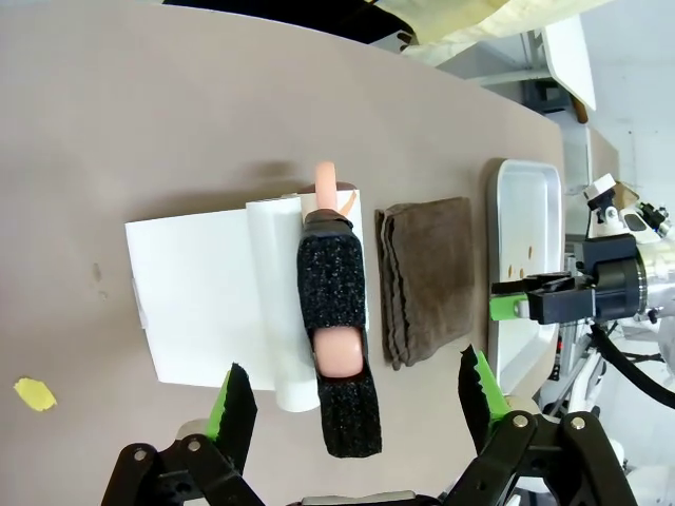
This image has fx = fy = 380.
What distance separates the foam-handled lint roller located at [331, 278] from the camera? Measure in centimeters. Approximately 11 cm
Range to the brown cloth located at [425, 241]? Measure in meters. Approximately 0.39 m
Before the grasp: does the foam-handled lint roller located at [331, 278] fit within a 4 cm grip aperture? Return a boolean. True
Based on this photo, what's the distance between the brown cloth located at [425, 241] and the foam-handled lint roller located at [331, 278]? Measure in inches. Approximately 11 in
